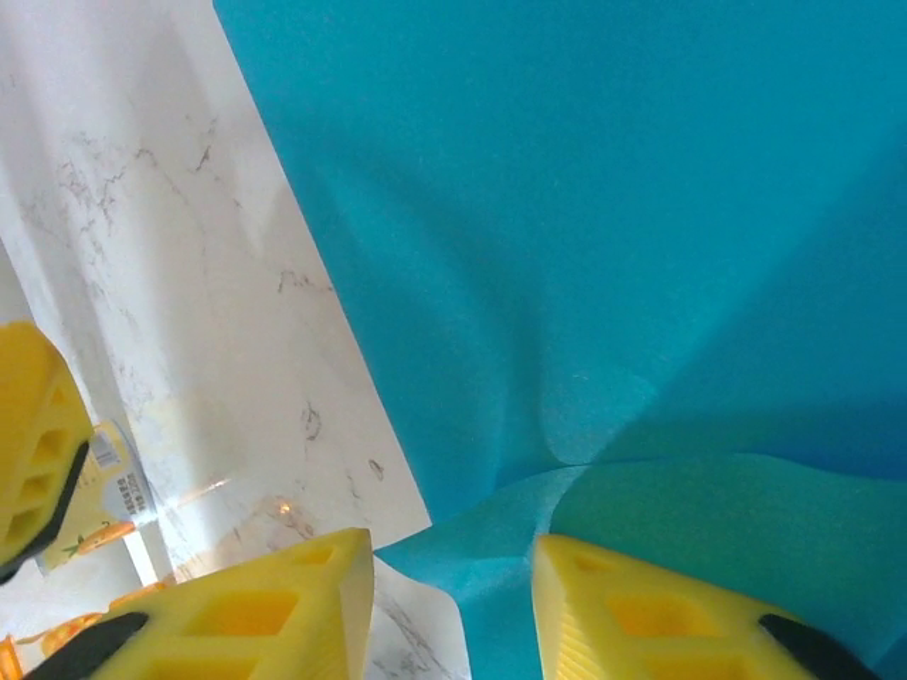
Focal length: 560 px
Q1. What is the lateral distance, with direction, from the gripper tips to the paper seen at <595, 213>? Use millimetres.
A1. The left-right offset of the paper seen at <595, 213> with respect to the end effector is 16 millimetres to the right.

